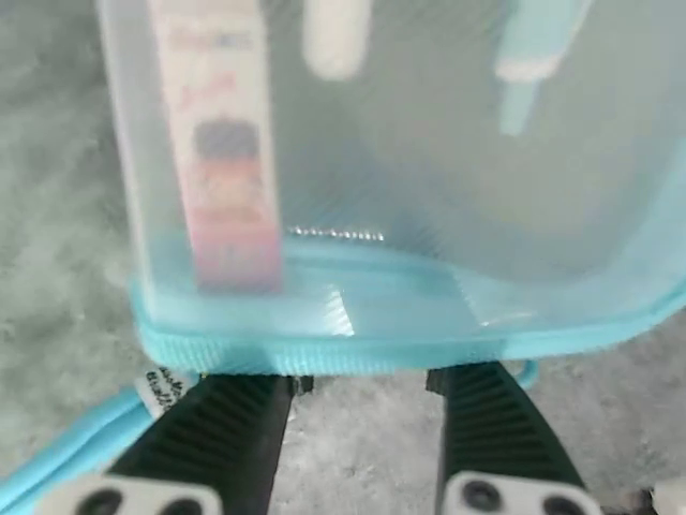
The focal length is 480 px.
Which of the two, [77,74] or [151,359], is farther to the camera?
[151,359]

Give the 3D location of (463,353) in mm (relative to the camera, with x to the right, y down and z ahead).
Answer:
(29, 25, 129)

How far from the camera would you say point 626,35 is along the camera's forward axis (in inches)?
3.53

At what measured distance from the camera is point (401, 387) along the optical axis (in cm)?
13.7

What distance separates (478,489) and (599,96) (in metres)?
0.08

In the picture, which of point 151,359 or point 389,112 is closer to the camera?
point 389,112

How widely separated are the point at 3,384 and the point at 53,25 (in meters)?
0.09

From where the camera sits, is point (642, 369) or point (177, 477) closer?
point (177, 477)

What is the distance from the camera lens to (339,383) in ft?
0.44

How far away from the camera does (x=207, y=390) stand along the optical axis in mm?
116

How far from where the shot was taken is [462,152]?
3.96 inches

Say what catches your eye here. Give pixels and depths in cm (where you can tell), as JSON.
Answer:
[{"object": "red-labelled stick", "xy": [220, 160]}, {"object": "blue pen", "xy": [530, 55], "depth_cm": 9.0}]

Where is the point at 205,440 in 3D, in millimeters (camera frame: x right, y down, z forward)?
(-31, 38, 101)

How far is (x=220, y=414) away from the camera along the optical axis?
0.11m

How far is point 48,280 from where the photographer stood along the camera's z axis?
0.10 meters

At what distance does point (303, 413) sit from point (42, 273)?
7.5 centimetres

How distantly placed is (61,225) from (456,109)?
8.2 cm

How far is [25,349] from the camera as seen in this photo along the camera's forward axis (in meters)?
0.11
